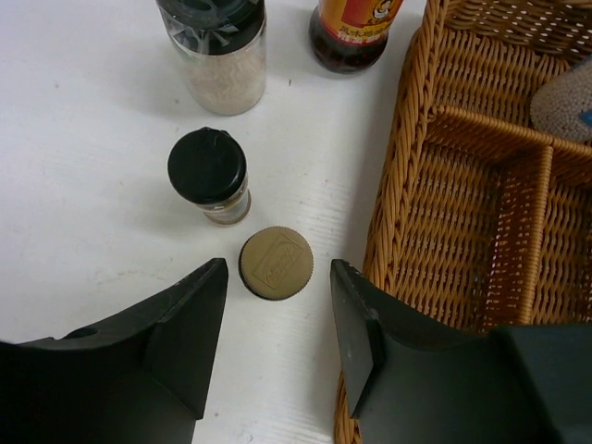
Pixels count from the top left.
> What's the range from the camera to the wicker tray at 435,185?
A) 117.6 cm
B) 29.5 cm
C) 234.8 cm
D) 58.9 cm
B
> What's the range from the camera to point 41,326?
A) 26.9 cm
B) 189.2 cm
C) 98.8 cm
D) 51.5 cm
A
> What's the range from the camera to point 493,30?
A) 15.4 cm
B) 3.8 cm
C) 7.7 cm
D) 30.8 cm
D
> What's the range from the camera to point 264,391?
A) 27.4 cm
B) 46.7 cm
A
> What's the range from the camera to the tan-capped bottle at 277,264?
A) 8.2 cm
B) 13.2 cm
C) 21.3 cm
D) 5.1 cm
B
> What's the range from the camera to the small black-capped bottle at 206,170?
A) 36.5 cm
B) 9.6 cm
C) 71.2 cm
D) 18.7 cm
D
